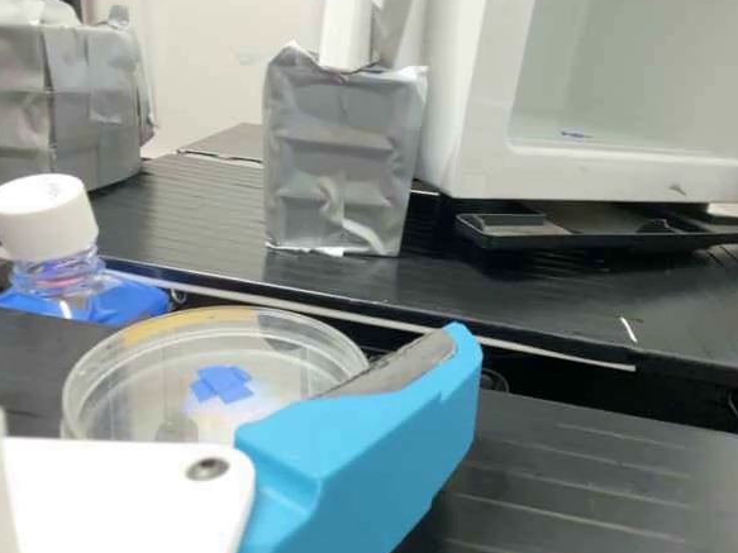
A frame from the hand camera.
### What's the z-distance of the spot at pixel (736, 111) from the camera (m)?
0.478 m

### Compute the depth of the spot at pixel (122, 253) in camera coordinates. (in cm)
33.4 cm

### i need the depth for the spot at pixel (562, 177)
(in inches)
15.1 in

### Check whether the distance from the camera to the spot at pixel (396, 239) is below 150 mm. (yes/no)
no

